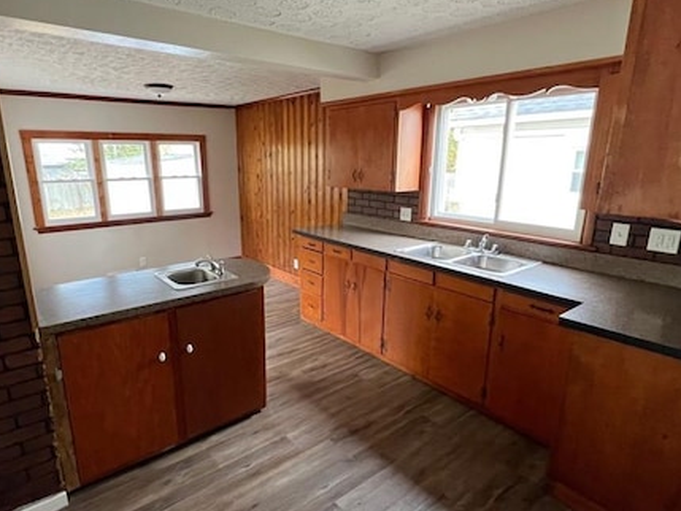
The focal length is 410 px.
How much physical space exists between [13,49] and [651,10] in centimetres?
347

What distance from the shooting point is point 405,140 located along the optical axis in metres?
3.26

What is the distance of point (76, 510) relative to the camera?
1.80m

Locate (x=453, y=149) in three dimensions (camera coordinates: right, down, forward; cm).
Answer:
(87, -84, 332)

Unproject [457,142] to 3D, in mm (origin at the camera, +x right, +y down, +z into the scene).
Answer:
(899, -891, 3292)

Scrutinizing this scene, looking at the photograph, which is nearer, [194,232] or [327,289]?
[327,289]

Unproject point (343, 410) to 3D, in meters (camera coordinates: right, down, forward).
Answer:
(0.00, 1.01, 2.65)

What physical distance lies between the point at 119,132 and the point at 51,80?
121 centimetres

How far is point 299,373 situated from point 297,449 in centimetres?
83

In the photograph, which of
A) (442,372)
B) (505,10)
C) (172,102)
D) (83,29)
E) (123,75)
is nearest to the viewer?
(83,29)

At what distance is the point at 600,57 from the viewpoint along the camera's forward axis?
7.46ft

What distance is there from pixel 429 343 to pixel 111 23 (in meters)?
2.65

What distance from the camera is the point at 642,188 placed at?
0.90 metres

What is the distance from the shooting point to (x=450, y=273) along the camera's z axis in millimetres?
2635

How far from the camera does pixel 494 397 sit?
8.39 feet

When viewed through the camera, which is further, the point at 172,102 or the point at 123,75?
the point at 172,102

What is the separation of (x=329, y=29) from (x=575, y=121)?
1627 millimetres

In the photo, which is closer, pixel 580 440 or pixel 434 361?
pixel 580 440

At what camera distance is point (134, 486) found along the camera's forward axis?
1956mm

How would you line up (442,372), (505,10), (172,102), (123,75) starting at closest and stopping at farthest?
(505,10)
(442,372)
(123,75)
(172,102)

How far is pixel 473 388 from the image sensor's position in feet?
8.74

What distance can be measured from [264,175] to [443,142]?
274 cm

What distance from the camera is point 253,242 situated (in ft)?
19.4
